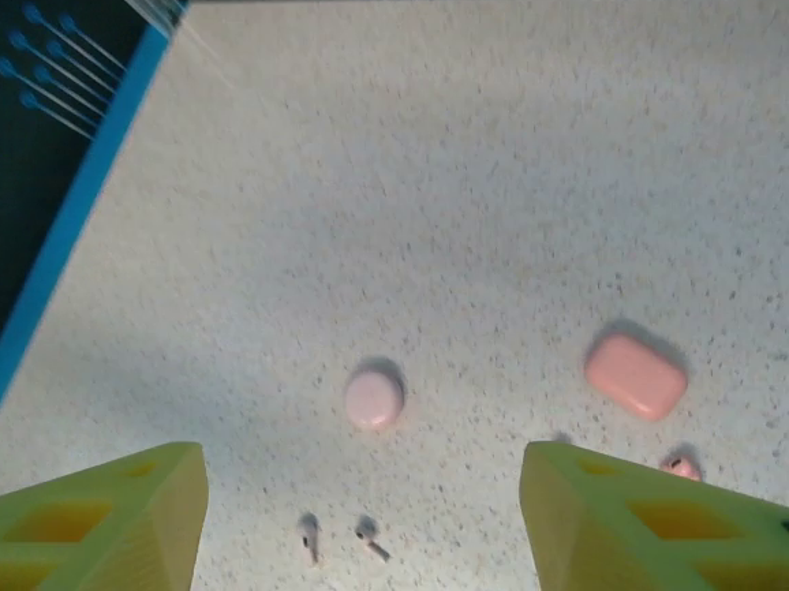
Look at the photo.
Left of the end effector or right of it, where's the pink case at 623,369? Going by the photo, right.
How far ahead along the tool axis is the pink case at 623,369 from the TCP? Report lengths in cm. Roughly 22.4 cm.
